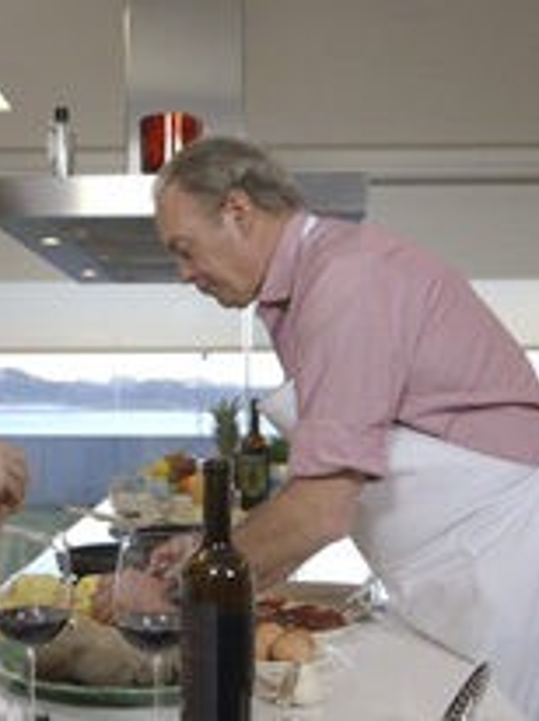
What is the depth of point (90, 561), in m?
2.05
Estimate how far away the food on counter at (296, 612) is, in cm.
162.6
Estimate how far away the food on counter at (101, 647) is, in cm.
127.6
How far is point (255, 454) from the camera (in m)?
3.13
